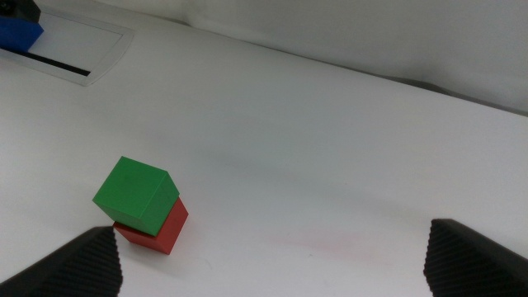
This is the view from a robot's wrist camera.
Q: in the picture, is the red cube at (160,242) down or up relative to the green cube at (136,196)?
A: down
Q: For the green cube at (136,196) to end up horizontally centred in the image, which way sideways does it need to move?
A: right
Q: Horizontally speaking, does the red cube at (160,242) need to move left or right to be in the middle of the image?
A: right
Q: Quick check: is the green cube at (136,196) too wide for fingers that open to 30 millimeters?
A: yes
